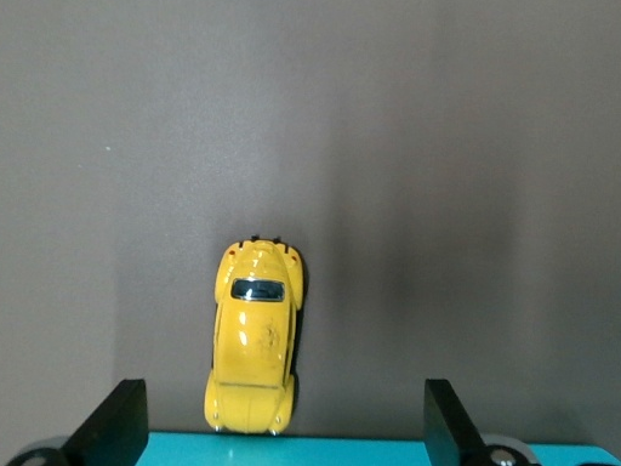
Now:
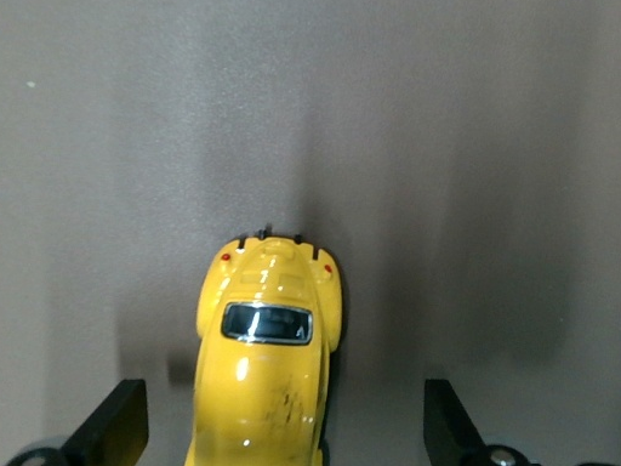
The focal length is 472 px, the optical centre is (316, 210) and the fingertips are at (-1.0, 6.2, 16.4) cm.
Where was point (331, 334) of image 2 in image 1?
[297, 297]
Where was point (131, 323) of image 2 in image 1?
[172, 296]
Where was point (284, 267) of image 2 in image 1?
[267, 258]
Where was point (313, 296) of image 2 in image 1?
[285, 275]
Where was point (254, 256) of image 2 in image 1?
[249, 252]
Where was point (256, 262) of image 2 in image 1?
[250, 255]
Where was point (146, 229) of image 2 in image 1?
[180, 237]
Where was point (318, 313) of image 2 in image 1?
[288, 284]
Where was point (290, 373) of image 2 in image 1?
[271, 318]
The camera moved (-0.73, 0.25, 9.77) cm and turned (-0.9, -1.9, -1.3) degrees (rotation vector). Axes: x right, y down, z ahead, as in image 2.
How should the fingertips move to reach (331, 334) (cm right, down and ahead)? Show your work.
In image 1: (297, 297)
Lens distortion: small
Without the rotation = (297, 297) rotated by (0.9, 1.9, 1.3) degrees = (311, 289)
Parallax in y = 289 − 334 = -45 px
Pixels from centre = 289 − 210 = 79 px
Depth = (focal length × move down − pixels from centre × move ahead) / parallax = (472 × 0.25 − 79 × 9.77) / (-45) = (118 − 771.83) / (-45) = -653.83 / (-45) = 14.5 cm
Right of the camera = (x − centre x) × depth / focal length = (331 − 316) × 14.5 / 472 = 0.5 cm
Down from the camera = (y − centre y) × depth / focal length = (334 − 210) × 14.5 / 472 = 3.8 cm
Offset = (right, down, depth) − fingertips = (0.5, 3.8, 14.5) − (-1.0, 6.2, 16.4) = (1.5, -2.4, -1.9) cm
Between the fingers? no
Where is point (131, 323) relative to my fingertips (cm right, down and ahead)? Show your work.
In image 1: (172, 296)
Lens distortion: small
Without the rotation = (172, 296) rotated by (0.9, 1.9, 1.3) degrees = (188, 285)
Parallax in x = 188 − 131 = 57 px
Pixels from centre = 188 − 316 = -128 px
Depth = (focal length × move right − pixels from centre × move ahead) / parallax = (472 × (-0.73) − (-128) × 9.77) / 57 = (-344.56 − (-1250.56)) / 57 = 906 / 57 = 15.9 cm
Right of the camera = (x − centre x) × depth / focal length = (131 − 316) × 15.9 / 472 = -6.2 cm
Down from the camera = (y − centre y) × depth / focal length = (323 − 210) × 15.9 / 472 = 3.8 cm
Offset = (right, down, depth) − fingertips = (-6.2, 3.8, 15.9) − (-1.0, 6.2, 16.4) = (-5.2, -2.4, -0.5) cm
Between the fingers? no
